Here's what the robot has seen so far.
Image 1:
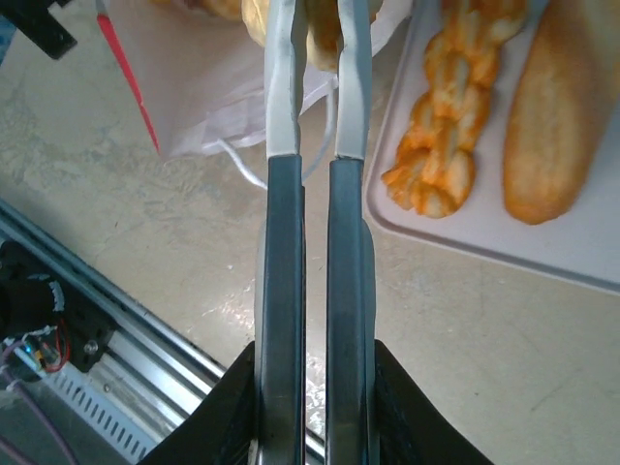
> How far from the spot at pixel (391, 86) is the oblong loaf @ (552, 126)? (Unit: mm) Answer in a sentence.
My estimate is 143 mm.
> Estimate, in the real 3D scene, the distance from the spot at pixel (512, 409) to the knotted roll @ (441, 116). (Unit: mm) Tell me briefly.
Around 250 mm, point to point.
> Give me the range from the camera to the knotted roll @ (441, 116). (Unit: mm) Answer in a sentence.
The camera is 317 mm from the knotted roll @ (441, 116).
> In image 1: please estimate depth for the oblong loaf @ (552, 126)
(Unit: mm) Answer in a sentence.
It's roughly 269 mm from the lens.
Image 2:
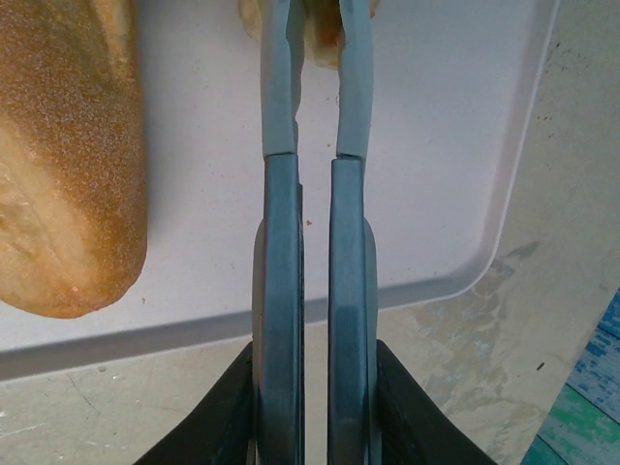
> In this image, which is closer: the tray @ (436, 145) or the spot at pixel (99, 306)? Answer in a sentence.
The nearer one is the spot at pixel (99, 306).
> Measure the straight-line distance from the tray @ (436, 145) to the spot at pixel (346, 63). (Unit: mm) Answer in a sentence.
I get 152 mm.
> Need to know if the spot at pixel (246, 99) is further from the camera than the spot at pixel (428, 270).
No.
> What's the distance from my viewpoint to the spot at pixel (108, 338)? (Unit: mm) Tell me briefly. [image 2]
Looks like 192 mm.
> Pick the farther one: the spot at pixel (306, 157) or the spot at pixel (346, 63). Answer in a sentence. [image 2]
The spot at pixel (306, 157) is further.
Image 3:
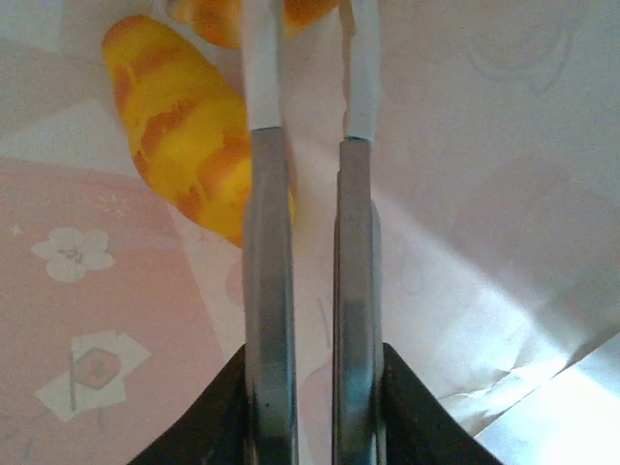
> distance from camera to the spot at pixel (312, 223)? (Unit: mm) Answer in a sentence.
That's 192 mm.
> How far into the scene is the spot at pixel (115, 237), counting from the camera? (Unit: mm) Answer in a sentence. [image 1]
Its depth is about 438 mm.
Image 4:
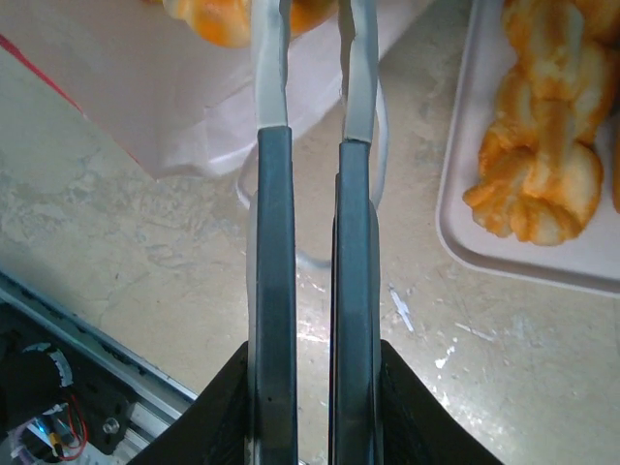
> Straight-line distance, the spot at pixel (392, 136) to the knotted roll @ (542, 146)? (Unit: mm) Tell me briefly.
Estimated: 93 mm.
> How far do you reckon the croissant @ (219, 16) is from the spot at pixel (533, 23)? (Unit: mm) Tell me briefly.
Estimated: 182 mm.
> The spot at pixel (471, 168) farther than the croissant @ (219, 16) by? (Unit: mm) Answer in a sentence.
The spot at pixel (471, 168) is farther by 104 mm.
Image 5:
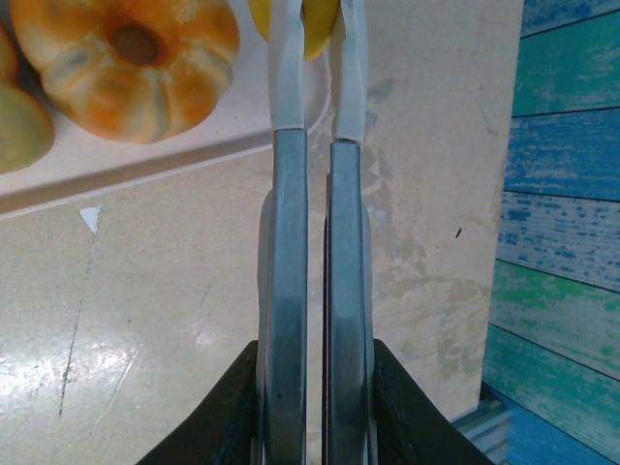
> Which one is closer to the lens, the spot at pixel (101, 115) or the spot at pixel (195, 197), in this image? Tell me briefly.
Looks like the spot at pixel (101, 115).
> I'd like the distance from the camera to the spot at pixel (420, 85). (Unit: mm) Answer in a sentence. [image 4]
The camera is 260 mm from the spot at pixel (420, 85).
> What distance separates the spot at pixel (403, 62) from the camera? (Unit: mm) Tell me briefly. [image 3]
Close to 163 mm.
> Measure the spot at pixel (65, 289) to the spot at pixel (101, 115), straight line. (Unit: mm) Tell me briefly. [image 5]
About 96 mm, straight-line.
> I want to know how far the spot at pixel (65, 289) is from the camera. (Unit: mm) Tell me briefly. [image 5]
Looks like 193 mm.
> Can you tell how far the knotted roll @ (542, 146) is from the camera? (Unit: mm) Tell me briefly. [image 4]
213 mm.
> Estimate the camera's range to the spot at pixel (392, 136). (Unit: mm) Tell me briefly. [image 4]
Around 268 mm.
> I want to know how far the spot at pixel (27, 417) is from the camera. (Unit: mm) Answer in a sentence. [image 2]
It's roughly 195 mm from the lens.
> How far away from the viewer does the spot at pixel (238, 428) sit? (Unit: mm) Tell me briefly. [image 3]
Close to 68 mm.
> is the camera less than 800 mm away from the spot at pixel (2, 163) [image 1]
Yes.
